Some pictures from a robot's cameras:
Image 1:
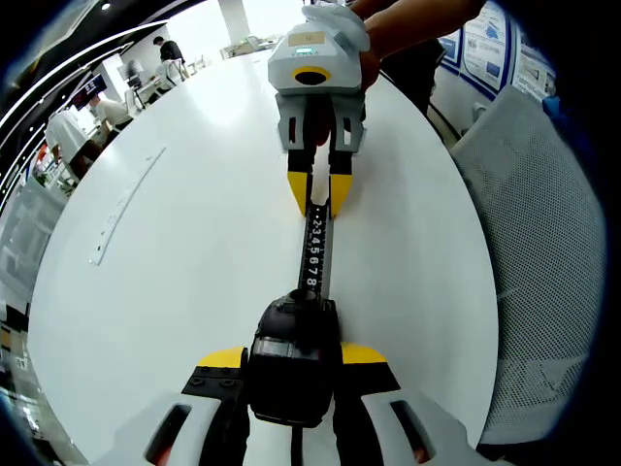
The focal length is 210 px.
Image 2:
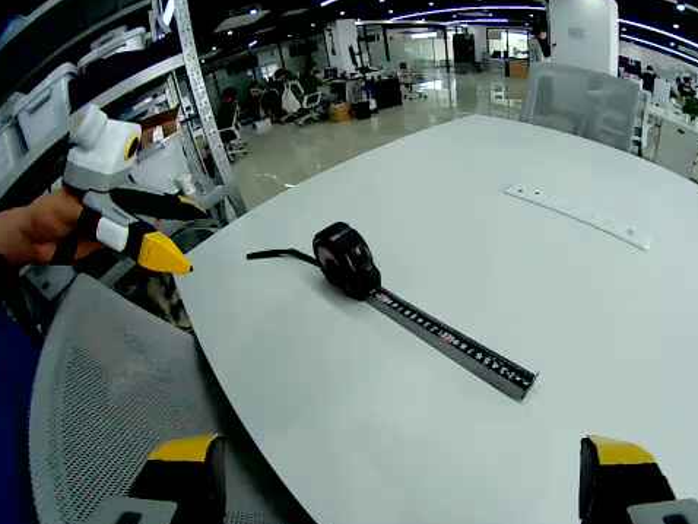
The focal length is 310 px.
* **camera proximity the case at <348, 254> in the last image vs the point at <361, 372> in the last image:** The point at <361, 372> in the last image.
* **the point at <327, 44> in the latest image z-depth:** 503 cm.
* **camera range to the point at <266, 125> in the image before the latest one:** 32 cm.
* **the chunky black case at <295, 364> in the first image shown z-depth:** 8 cm.
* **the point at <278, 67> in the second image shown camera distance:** 548 cm.
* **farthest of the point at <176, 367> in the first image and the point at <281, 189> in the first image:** The point at <281, 189> in the first image.
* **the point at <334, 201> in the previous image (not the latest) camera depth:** 20 cm.
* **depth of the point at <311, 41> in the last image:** 534 cm.
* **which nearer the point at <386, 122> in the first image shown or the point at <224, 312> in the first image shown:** The point at <224, 312> in the first image shown.
